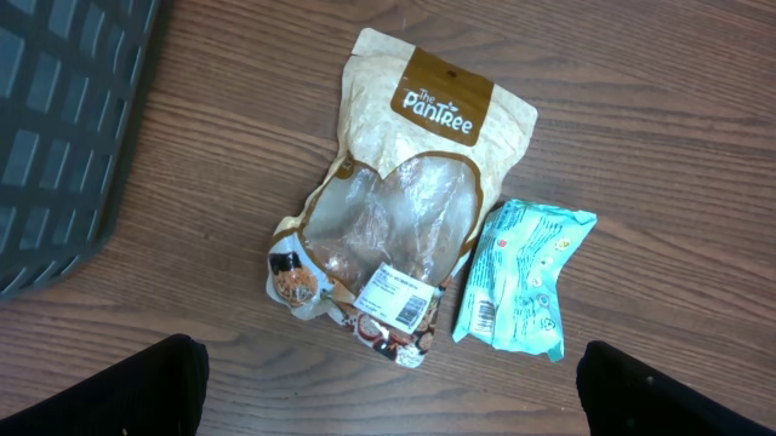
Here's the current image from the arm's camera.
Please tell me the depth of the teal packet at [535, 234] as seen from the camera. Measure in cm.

I'd estimate 28.5 cm.

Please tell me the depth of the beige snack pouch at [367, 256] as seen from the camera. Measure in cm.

I'd estimate 27.4 cm.

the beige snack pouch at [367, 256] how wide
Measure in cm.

Best guess: 11.8 cm.

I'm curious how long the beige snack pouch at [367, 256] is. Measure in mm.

Around 210 mm, longest side.

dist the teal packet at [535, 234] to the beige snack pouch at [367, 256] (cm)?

~12.2 cm

